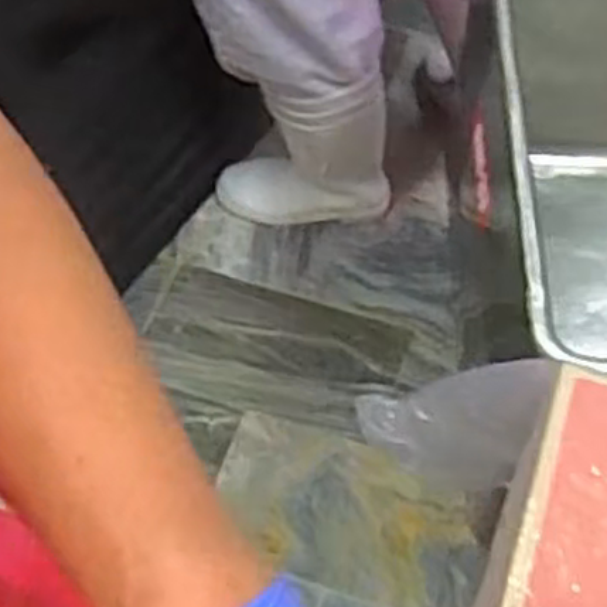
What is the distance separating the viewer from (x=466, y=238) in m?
1.640

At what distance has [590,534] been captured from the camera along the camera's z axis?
0.676m

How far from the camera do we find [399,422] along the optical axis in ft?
2.964

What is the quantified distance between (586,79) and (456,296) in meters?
0.409

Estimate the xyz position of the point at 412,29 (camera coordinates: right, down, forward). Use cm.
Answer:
(20.4, -51.6, 192.3)

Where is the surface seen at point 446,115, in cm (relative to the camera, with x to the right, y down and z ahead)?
(22.2, -29.2, 160.4)

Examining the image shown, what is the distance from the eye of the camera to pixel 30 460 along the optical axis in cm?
34.8

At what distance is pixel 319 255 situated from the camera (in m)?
1.690

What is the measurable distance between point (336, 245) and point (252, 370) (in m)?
0.245

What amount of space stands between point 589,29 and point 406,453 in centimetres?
69.4

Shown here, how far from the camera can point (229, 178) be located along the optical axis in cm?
172.0

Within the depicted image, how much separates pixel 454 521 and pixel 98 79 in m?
0.751

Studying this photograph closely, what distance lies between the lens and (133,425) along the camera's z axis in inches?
14.04

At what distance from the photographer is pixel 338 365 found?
5.237 feet

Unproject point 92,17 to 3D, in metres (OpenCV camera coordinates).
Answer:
(-0.257, -0.347, 1.268)

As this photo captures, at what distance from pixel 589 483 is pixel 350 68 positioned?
0.818m

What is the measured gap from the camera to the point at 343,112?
143.2 centimetres
